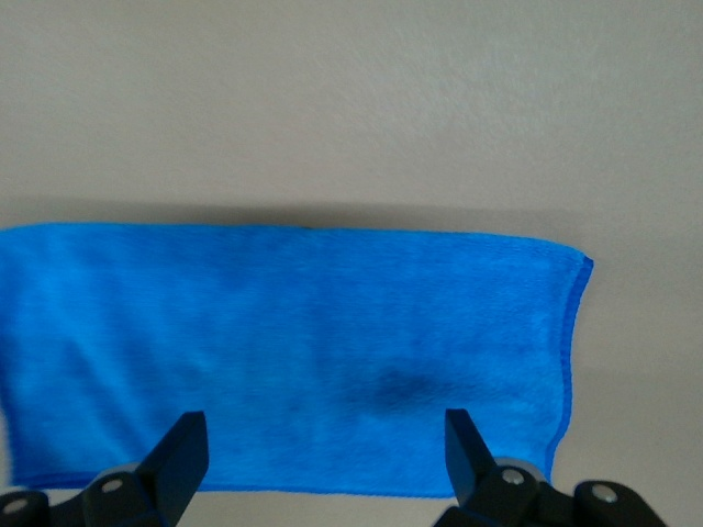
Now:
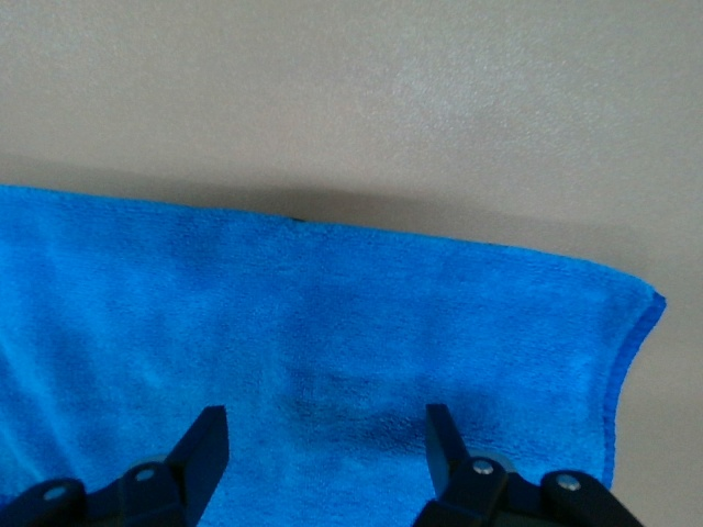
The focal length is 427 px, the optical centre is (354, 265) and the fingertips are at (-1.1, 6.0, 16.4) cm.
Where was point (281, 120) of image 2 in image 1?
[289, 153]
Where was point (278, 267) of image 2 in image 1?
[296, 265]
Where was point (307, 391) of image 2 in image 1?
[326, 361]
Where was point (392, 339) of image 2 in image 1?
[389, 314]
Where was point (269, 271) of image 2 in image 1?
[289, 269]
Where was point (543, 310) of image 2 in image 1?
[504, 279]
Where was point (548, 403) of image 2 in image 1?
[517, 353]
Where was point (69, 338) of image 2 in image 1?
[136, 338]
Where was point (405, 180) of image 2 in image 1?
[387, 190]
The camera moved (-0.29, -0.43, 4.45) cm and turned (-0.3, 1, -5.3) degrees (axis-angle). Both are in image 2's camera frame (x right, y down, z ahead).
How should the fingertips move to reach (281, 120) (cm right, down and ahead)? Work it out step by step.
In image 1: (289, 153)
Lens distortion: small
Corrected for the turn = (289, 153) rotated by (0.3, -1, 5.3) degrees = (292, 144)
Parallax in y = 144 − 120 = 24 px
Pixels from centre = 144 − 265 = -121 px
Depth = (focal length × move down − pixels from centre × move ahead) / parallax = (427 × (-0.43) − (-121) × 4.45) / 24 = (-183.61 − (-538.45)) / 24 = 354.84 / 24 = 14.8 cm
Right of the camera = (x − centre x) × depth / focal length = (281 − 354) × 14.8 / 427 = -2.5 cm
Down from the camera = (y − centre y) × depth / focal length = (120 − 265) × 14.8 / 427 = -5.0 cm
From the fingertips = (right, down, depth) − fingertips = (-2.5, -5.0, 14.8) − (-1.1, 6.0, 16.4) = (-1.4, -11.0, -1.6) cm
Is that point where the fingertips would close? no
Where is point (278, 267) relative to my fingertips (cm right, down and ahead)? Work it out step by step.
In image 1: (296, 265)
Lens distortion: small, but there's too little parallax to triangulate reliably
Depth ≈ 15.6 cm
Right of the camera = (x − centre x) × depth / focal length = (278 − 354) × 15.6 / 427 = -2.8 cm
Down from the camera = (y − centre y) × depth / focal length = (267 − 265) × 15.6 / 427 = 0.1 cm
From the fingertips = (right, down, depth) − fingertips = (-2.8, 0.1, 15.6) − (-1.1, 6.0, 16.4) = (-1.7, -5.9, -0.8) cm
Is that point where the fingertips would close? no
